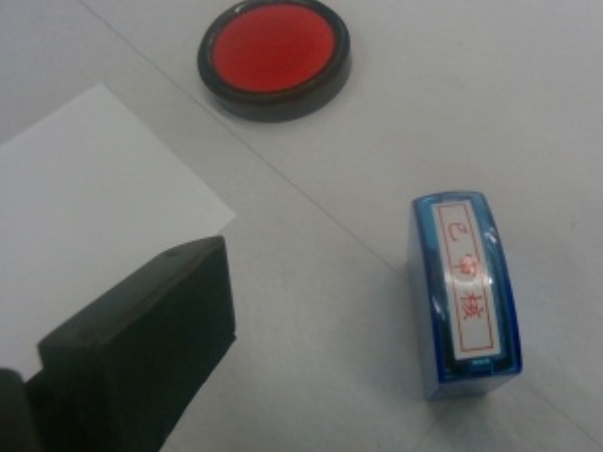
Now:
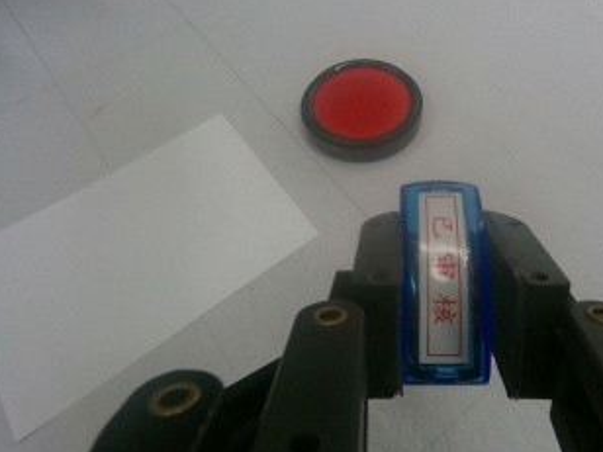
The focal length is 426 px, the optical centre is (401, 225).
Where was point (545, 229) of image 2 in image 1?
[515, 173]
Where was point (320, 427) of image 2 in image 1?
on the gripper
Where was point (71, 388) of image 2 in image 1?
out of view
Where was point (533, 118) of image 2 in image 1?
[486, 43]
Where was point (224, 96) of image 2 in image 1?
[102, 62]
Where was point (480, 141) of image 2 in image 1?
[425, 78]
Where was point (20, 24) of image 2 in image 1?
out of view
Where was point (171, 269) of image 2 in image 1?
[48, 286]
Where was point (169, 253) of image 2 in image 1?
[44, 266]
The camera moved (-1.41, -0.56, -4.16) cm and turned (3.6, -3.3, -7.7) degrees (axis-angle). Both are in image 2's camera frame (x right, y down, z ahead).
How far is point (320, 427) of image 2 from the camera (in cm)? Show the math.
Match in image 1: it moves with the camera, so can't triangulate
Depth: about 4.9 cm
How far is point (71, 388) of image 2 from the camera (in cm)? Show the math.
Match in image 1: out of view, so can't triangulate
Depth: about 18.2 cm
